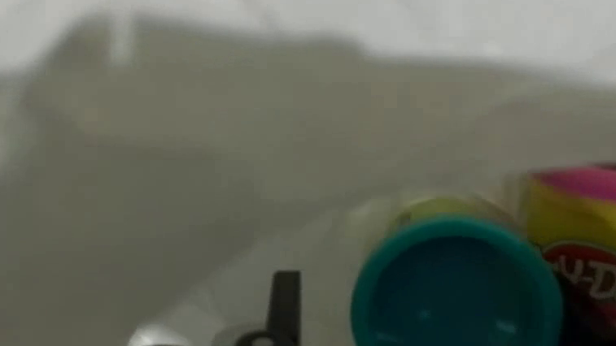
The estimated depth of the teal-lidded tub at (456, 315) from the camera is 158 mm.
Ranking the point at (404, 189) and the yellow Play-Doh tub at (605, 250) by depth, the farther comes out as the point at (404, 189).
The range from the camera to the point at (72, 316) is 213 mm.
